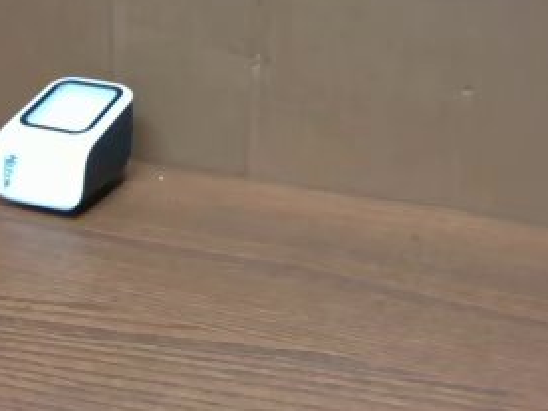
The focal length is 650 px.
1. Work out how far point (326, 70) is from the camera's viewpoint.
About 601 mm
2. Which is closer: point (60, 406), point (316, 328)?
Point (60, 406)
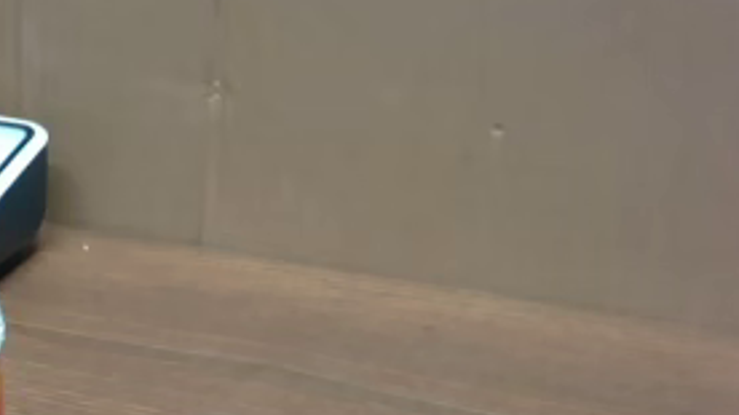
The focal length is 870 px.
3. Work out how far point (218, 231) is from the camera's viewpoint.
About 645 mm
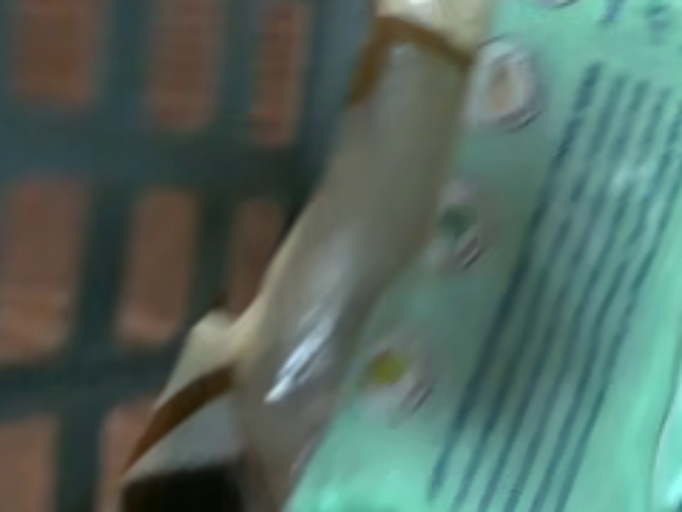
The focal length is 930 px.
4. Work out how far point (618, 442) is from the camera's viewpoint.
About 111 mm
